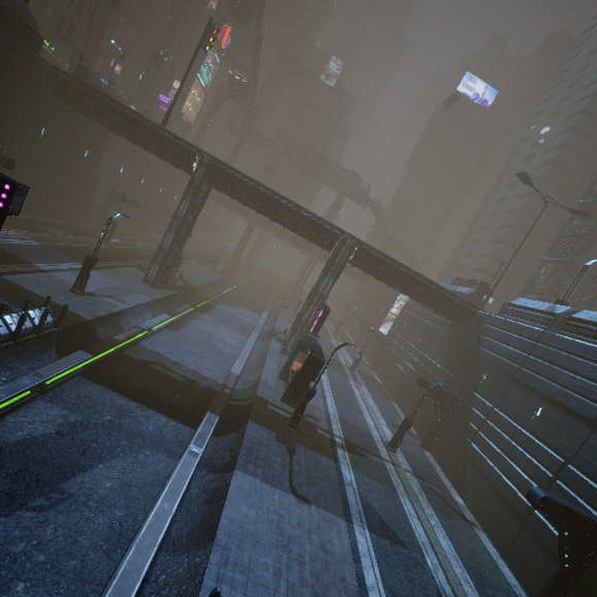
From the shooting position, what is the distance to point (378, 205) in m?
74.2

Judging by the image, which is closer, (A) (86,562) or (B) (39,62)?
(A) (86,562)

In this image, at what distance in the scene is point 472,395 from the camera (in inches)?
938

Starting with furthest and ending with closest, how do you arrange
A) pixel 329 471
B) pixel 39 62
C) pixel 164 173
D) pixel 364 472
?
1. pixel 164 173
2. pixel 39 62
3. pixel 364 472
4. pixel 329 471

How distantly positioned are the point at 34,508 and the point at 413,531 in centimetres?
1459

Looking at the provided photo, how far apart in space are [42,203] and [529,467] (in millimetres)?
42927

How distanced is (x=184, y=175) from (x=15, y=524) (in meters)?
56.0

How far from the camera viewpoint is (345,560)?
11.0 m

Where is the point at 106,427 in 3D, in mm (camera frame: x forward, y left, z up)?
(12914, 7557, -5128)

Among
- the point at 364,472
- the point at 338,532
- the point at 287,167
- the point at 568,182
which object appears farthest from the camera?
the point at 287,167

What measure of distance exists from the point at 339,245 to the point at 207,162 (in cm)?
1298

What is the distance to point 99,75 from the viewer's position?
148ft

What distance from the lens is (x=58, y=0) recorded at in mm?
34325

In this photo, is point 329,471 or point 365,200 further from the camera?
point 365,200

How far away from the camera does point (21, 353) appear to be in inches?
533

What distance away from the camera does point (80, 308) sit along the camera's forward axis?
18.7 metres

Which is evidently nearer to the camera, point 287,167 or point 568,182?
point 568,182

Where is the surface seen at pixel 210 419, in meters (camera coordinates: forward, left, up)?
(15.51, 4.20, -5.80)

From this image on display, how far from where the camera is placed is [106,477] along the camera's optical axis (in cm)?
1088

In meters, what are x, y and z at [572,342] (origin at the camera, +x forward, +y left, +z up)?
(18.50, -15.87, -2.59)

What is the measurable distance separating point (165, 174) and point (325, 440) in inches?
1824

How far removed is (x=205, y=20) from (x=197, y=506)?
259 ft

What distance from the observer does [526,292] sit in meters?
41.4
